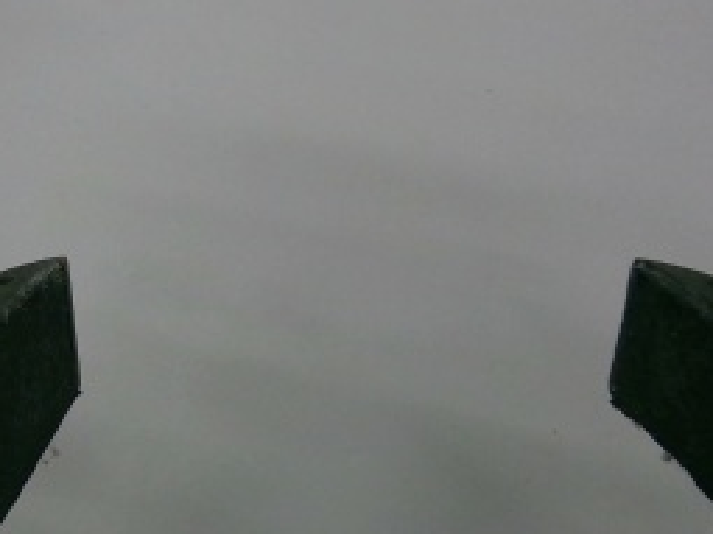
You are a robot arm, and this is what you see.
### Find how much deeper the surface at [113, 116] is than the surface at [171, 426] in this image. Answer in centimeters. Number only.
4.3

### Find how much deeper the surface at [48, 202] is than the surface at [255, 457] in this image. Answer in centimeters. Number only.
2.5

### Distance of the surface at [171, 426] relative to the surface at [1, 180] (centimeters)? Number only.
8.0

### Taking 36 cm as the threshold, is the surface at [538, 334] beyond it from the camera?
no

